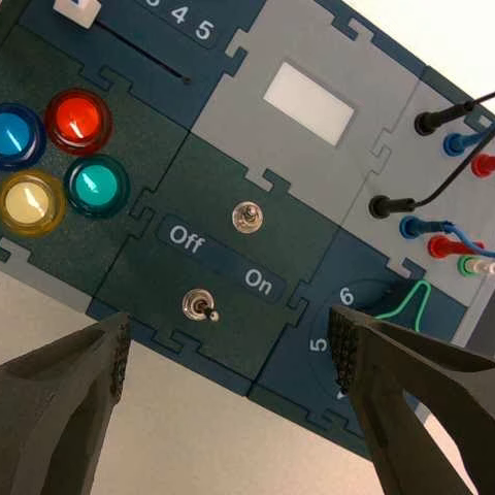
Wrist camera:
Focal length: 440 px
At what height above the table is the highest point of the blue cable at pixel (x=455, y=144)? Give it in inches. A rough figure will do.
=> 4 inches.
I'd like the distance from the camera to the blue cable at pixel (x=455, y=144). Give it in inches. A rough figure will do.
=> 10 inches.
